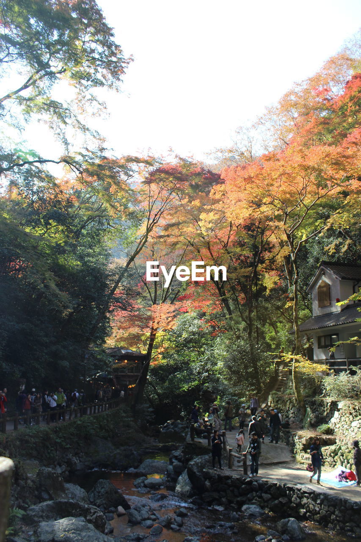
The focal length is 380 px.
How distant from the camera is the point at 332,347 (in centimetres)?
1992

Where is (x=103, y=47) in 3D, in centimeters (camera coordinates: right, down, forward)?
(-313, -902, 1521)

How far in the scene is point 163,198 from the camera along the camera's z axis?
83.8ft

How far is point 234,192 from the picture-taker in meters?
18.5

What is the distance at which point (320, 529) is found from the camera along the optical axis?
10.3 metres

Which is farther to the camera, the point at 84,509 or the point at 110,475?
the point at 110,475

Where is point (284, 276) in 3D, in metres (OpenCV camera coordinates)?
(7.55, 0.38, 27.30)

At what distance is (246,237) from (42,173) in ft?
46.8

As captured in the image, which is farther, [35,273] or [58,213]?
[58,213]

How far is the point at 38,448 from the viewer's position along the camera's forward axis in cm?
1416

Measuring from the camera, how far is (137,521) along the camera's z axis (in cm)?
1108

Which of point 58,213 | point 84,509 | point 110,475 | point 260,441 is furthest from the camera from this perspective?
point 58,213

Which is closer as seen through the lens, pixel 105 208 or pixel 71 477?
pixel 71 477

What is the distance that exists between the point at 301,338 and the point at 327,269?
215 inches

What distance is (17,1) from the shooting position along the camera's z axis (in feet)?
40.6

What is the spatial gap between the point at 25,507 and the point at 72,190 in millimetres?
23762

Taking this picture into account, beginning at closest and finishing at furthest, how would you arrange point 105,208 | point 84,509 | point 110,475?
1. point 84,509
2. point 110,475
3. point 105,208

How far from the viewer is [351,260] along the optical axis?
2366cm

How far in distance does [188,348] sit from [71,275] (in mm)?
11587

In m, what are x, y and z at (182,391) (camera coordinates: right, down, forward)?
(0.13, 8.90, 27.92)

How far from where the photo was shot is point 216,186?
72.6ft

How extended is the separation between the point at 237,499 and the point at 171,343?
15.8 meters

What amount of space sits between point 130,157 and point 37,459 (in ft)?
54.1
